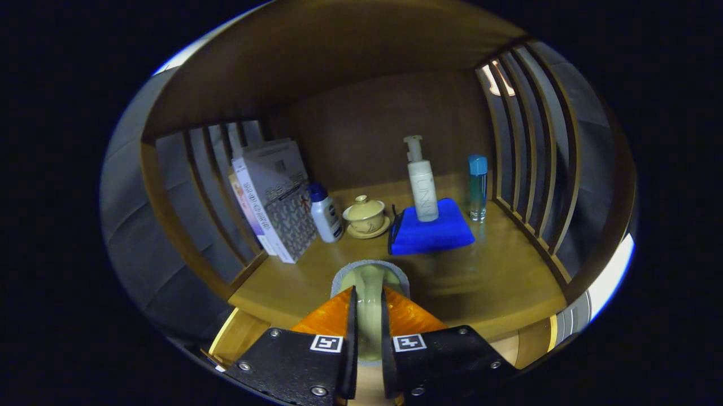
(1) Now find how far the counter at (x=496, y=282) is from the point at (x=341, y=245). Give it in cm.
Solution: Roughly 29 centimeters.
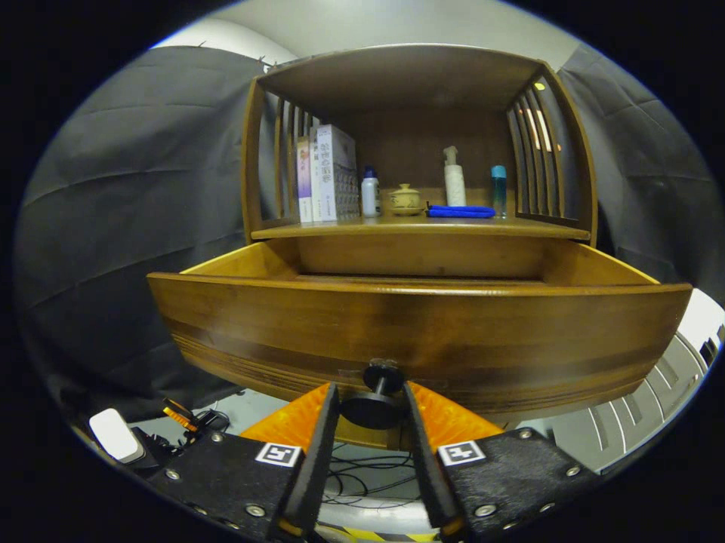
(2) Now find how far the countertop stand books at (x=328, y=173) is from the point at (x=294, y=391). Give it in cm.
Solution: Roughly 46 centimeters.
